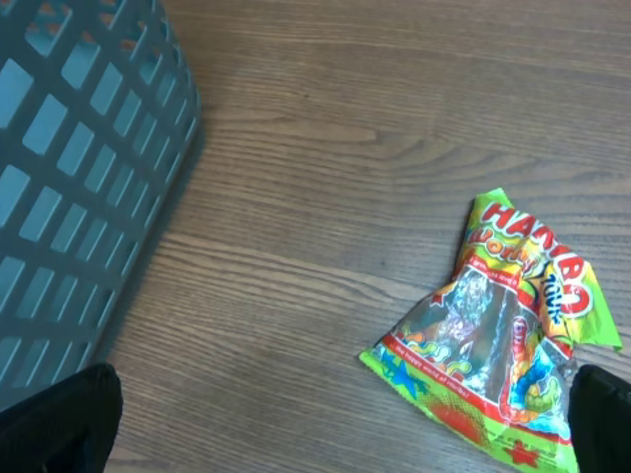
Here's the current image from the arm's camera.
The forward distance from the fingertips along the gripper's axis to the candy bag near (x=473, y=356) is 135 mm.
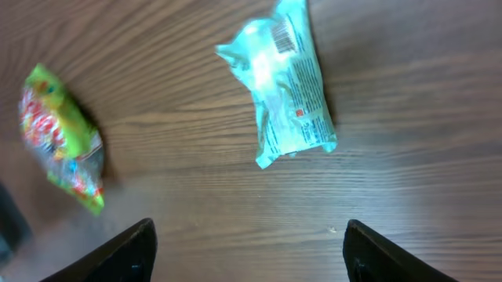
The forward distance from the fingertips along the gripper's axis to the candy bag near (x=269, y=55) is 131 mm.
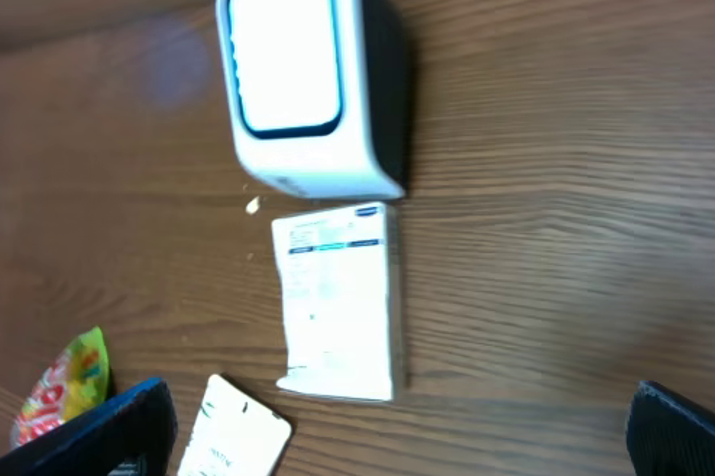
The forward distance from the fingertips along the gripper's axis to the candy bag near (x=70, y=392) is 209 mm.
